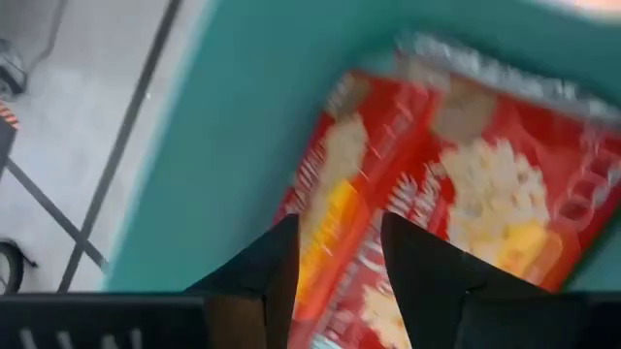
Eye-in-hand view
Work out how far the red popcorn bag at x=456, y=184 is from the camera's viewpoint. Roughly 135 millimetres
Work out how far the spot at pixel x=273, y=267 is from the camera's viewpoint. Roughly 68 millimetres
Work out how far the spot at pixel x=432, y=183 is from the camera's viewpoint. Roughly 139 millimetres
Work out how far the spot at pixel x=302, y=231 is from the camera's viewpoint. Roughly 171 millimetres
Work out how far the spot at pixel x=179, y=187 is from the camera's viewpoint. Roughly 146 millimetres
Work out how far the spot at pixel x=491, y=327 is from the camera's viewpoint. Roughly 51 millimetres
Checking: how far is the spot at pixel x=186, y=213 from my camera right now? Roughly 160 millimetres
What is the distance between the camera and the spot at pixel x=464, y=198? Roughly 134 millimetres
